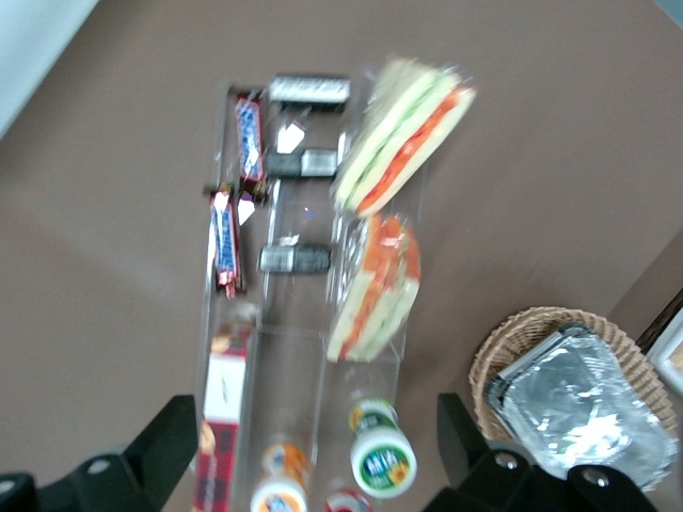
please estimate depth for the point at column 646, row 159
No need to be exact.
22 inches
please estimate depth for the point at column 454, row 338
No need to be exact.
23 inches
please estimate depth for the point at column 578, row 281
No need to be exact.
23 inches
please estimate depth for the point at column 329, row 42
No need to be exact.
21 inches
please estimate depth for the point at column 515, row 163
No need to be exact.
22 inches
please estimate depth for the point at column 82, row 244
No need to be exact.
21 inches
